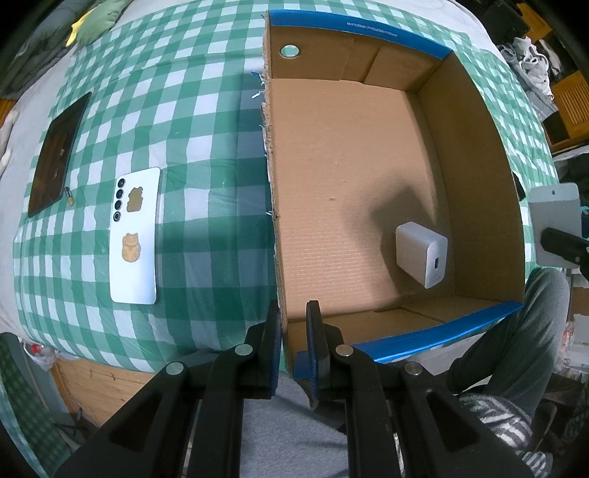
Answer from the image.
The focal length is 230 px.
camera-to-open cardboard box seen at (475, 154) distance: 6.9in
the white charger seen at (422, 253) camera distance: 7.0in
distance from camera to the white phone seen at (135, 235): 8.5in
lens-to-point (259, 143) distance: 9.1in
farther of point (356, 281) and point (277, 440): point (356, 281)
point (246, 302) depth (from camera): 8.7in
